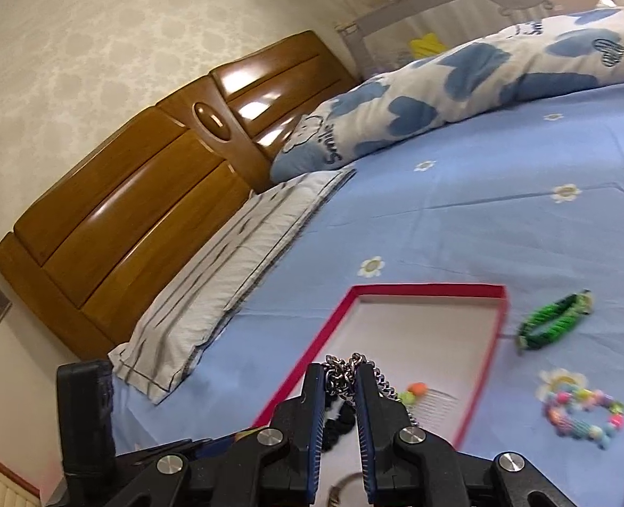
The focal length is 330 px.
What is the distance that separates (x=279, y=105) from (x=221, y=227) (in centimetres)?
61.4

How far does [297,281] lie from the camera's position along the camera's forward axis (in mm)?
596

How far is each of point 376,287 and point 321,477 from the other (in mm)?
241

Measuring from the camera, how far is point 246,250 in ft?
2.386

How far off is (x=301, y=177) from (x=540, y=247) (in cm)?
68.2

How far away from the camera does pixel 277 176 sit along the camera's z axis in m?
1.070

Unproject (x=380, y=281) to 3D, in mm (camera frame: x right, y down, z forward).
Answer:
(97, 39, 455)

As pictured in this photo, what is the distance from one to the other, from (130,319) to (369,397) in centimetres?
97.1

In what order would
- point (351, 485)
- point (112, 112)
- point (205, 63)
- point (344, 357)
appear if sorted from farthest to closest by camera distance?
point (205, 63) → point (112, 112) → point (344, 357) → point (351, 485)

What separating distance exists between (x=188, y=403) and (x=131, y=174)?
2.545ft

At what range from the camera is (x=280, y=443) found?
0.069 m

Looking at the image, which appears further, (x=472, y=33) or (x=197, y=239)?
(x=472, y=33)

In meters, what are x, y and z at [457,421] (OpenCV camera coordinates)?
(0.121, 0.139, 0.230)

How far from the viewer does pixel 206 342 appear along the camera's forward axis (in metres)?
0.599

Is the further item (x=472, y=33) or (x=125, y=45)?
(x=472, y=33)

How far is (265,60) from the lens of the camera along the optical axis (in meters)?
1.312

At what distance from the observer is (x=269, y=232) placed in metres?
0.760

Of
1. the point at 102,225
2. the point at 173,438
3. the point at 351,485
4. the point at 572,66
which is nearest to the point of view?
the point at 351,485

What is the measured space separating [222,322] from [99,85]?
3.381ft

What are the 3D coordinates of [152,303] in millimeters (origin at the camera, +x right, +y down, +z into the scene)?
(-457, 130, 849)

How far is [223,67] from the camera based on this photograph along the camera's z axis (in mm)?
1182

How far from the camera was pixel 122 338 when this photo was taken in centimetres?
84.3
